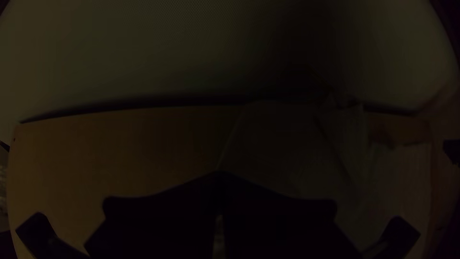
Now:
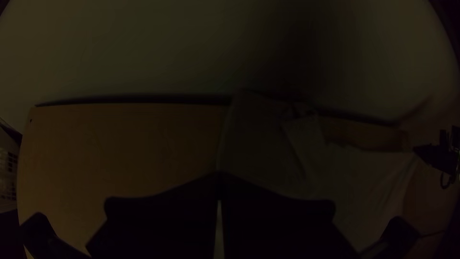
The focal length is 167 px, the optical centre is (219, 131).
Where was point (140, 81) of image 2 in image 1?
[111, 79]
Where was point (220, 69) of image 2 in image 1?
[220, 47]
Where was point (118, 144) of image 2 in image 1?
[86, 168]
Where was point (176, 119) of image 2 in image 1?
[160, 128]
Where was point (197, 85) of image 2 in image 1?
[189, 75]
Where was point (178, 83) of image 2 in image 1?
[162, 75]
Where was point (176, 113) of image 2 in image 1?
[160, 120]
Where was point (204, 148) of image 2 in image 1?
[204, 173]
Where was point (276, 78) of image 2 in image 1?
[303, 57]
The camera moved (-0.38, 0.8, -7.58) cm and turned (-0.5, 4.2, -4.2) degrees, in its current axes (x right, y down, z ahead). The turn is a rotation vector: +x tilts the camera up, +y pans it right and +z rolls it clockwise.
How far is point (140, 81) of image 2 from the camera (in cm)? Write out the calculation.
In image 1: (111, 79)
Lens distortion: too large to triangulate
Depth by eye ≈ 19.6 cm
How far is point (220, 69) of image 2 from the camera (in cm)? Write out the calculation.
In image 1: (220, 47)
Lens distortion: too large to triangulate
Depth by eye ≈ 19.4 cm
